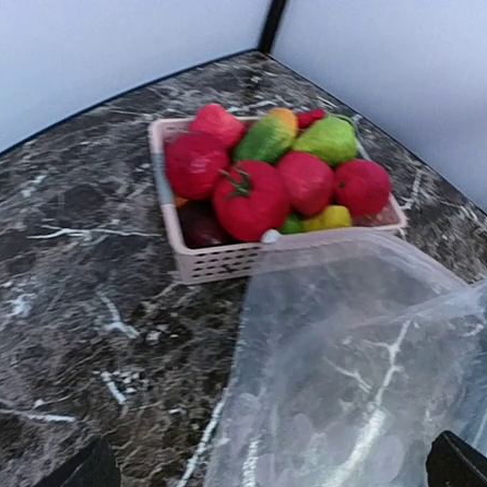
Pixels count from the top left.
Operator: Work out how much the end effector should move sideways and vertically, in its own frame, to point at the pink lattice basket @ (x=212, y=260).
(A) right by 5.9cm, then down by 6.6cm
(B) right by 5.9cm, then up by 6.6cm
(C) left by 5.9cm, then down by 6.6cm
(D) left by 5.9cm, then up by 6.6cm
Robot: (C)
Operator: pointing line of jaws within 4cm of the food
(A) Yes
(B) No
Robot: (A)
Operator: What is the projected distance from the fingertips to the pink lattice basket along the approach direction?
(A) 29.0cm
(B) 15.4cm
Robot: (A)
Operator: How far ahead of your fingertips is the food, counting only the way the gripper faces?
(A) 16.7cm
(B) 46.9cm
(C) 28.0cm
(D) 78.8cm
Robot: (C)
